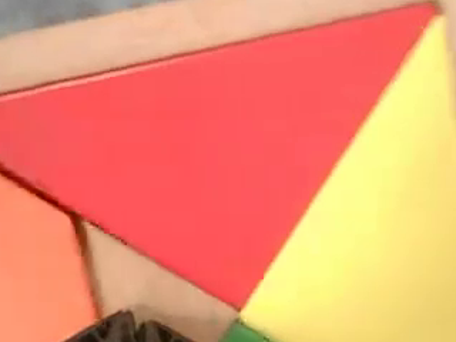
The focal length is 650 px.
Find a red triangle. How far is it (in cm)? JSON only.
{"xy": [195, 156], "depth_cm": 12.4}
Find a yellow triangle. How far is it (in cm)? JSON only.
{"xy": [369, 291], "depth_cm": 12.9}
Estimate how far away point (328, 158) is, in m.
0.125
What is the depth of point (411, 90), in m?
0.125
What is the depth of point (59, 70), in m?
0.122
